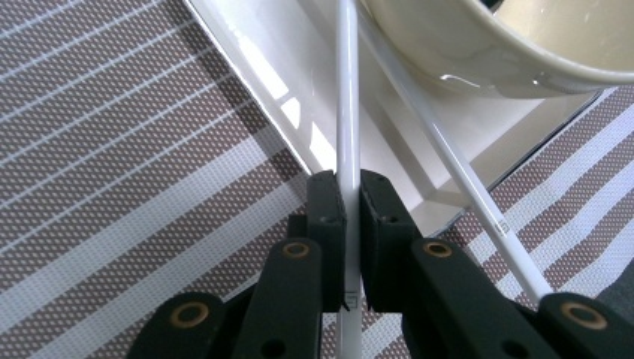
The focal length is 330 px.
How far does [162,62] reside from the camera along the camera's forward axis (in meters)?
0.122

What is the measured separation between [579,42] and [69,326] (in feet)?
0.687

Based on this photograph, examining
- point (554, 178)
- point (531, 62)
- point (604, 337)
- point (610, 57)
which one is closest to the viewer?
point (604, 337)

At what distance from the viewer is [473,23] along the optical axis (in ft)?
0.250

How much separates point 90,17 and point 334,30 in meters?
0.092

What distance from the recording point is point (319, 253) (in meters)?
0.071

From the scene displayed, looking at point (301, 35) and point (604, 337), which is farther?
point (301, 35)

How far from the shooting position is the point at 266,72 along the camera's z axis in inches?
5.05

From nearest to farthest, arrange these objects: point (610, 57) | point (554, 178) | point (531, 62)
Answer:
point (531, 62) → point (610, 57) → point (554, 178)

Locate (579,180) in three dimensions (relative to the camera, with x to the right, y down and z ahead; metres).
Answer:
(0.128, 0.000, 0.156)

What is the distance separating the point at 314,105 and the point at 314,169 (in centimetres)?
2.6

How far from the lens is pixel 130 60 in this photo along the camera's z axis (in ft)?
0.393

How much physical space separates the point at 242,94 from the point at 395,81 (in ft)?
0.191

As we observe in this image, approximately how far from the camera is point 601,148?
16.1 centimetres

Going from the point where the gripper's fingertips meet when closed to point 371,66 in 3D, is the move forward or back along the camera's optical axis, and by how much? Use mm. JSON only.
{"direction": "forward", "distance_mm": 25}

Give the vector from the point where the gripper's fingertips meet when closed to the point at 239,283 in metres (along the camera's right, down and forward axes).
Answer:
(-0.037, 0.031, 0.010)

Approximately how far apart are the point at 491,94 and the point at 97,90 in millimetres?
140

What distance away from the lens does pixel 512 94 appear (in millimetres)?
103

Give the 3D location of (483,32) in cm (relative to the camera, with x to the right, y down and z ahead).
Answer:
(4.0, -3.5, 7.7)

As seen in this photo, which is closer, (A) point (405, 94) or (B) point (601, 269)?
(A) point (405, 94)

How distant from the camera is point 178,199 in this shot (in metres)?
0.120

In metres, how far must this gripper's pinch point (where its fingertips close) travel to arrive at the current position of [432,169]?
0.051

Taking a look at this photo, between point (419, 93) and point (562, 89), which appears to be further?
point (419, 93)

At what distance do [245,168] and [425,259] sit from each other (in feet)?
0.259

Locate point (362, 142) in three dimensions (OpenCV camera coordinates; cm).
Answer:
(1.9, -1.5, 13.4)

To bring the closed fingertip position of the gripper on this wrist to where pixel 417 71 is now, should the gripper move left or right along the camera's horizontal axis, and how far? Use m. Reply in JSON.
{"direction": "right", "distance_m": 0.028}

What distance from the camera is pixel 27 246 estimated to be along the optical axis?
0.359ft
